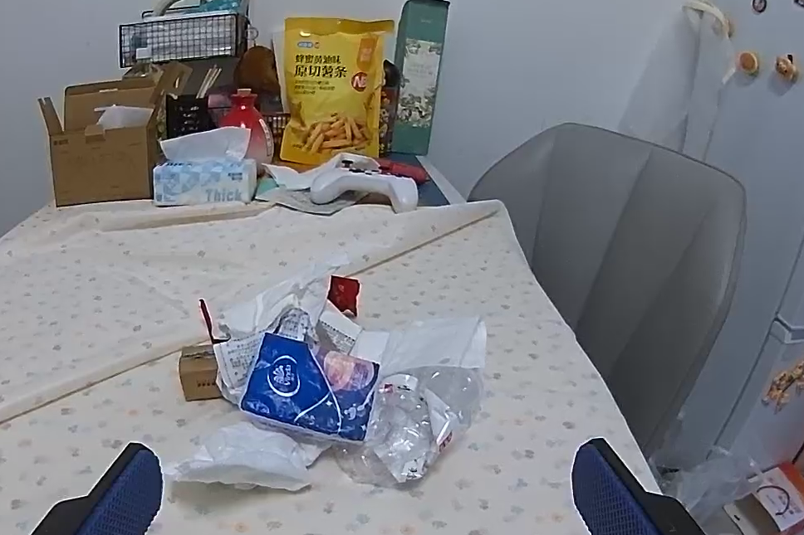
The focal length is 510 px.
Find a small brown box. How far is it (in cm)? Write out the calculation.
Pixel: (201, 372)
Opposite edges: (194, 346), (203, 401)
Size in pixels = √((203 − 194)² + (401 − 346)²) = 56 px
True size ≈ 3.9 cm
Depth = focal length × true size ÷ size in pixels = 510 × 3.9 ÷ 56 = 35.5 cm
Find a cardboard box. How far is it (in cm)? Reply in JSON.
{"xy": [107, 144], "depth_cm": 65.9}
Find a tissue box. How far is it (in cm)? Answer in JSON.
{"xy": [204, 174], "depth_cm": 66.5}
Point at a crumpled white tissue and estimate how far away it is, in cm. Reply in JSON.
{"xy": [245, 466], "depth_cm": 25.2}
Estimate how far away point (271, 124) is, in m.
1.005
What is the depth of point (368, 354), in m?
0.381
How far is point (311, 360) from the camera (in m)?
0.305
